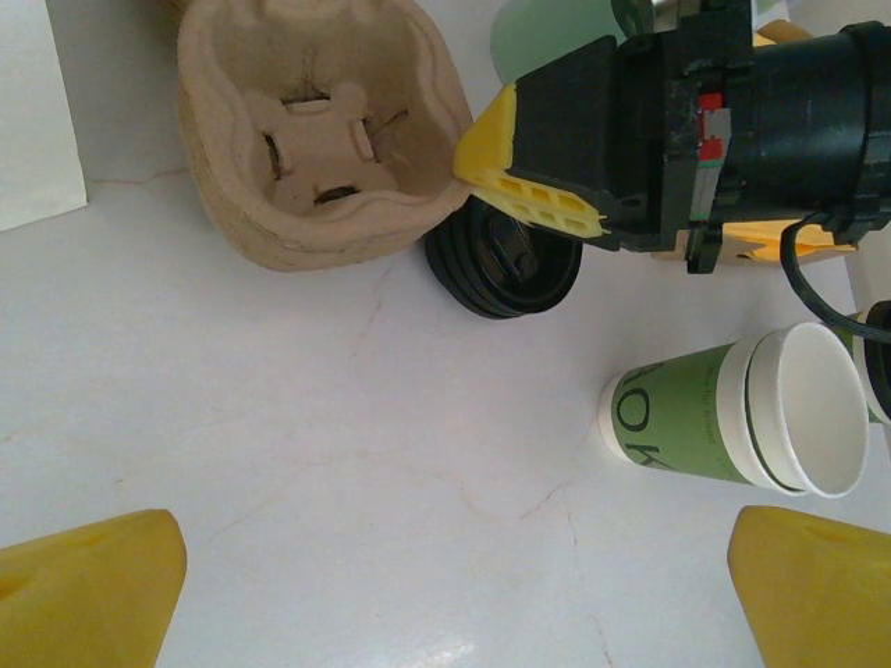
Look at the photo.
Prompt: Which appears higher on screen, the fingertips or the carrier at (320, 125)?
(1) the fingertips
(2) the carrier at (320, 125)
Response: (2) the carrier at (320, 125)

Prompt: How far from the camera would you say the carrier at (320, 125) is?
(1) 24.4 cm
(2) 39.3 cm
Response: (1) 24.4 cm

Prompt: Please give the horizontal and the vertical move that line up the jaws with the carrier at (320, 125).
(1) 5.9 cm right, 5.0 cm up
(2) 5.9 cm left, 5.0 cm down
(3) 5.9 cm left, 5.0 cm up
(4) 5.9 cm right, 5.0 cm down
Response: (3) 5.9 cm left, 5.0 cm up

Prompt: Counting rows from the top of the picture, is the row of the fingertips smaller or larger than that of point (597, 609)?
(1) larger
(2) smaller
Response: (2) smaller

